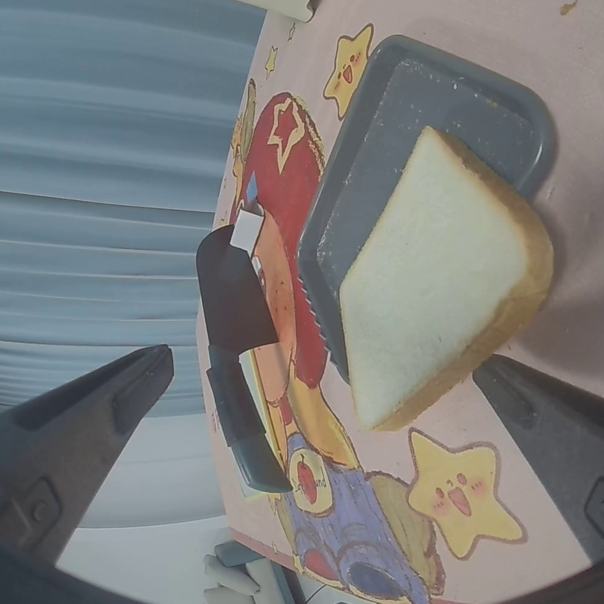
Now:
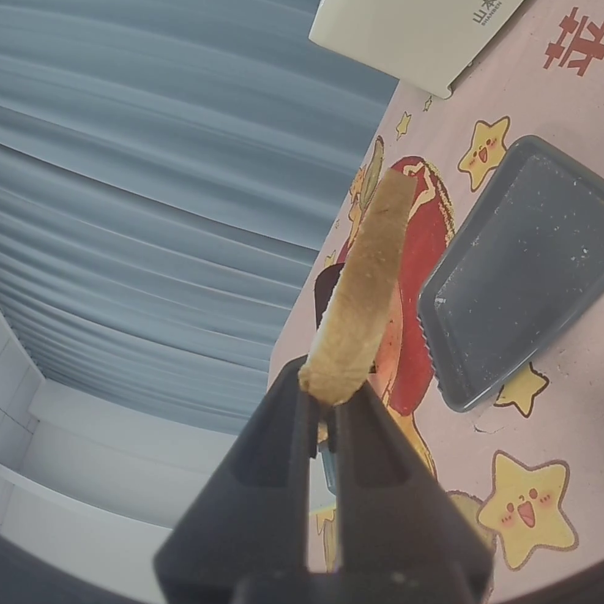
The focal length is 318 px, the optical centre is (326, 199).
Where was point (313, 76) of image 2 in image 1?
[184, 27]
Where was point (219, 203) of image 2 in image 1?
[109, 184]
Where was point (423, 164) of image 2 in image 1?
[291, 99]
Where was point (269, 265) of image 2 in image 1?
[177, 238]
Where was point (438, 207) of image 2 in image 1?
[308, 145]
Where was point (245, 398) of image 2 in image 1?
[192, 377]
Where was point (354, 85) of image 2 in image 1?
[231, 32]
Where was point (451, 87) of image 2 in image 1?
[311, 5]
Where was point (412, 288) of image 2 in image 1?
[293, 243]
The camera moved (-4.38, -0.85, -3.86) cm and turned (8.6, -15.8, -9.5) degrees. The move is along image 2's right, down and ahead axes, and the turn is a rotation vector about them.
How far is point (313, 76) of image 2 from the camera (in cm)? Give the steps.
In image 1: (184, 27)
Lens distortion: too large to triangulate
Depth by eye ~ 91.3 cm
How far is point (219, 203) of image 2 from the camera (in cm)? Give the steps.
In image 1: (109, 184)
Lens distortion: too large to triangulate
Depth by eye ~ 117.3 cm
